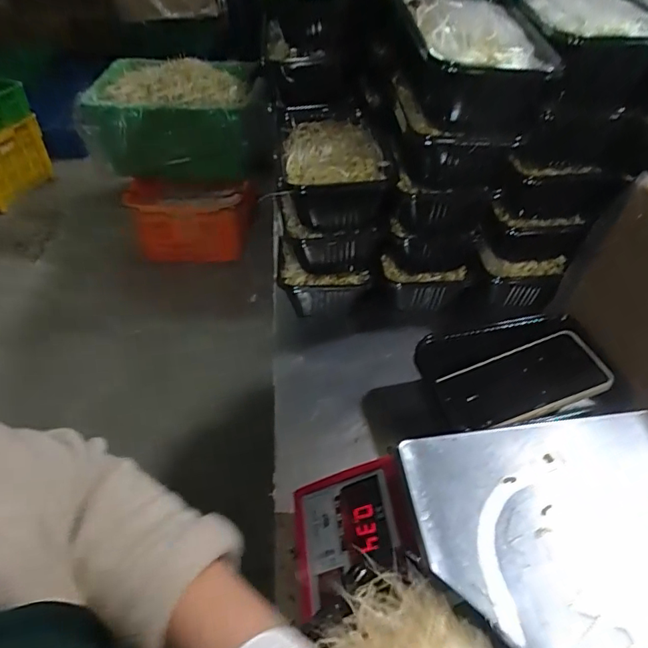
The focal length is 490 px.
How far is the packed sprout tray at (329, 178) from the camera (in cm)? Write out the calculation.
Edges: (336, 106), (336, 233)
Real size ≈ 14.5 cm
Size in the image = 233 − 106 = 127 px
Distance = focal length × real size / size in the image = 490 × 14.5 / 127 = 55.9 cm
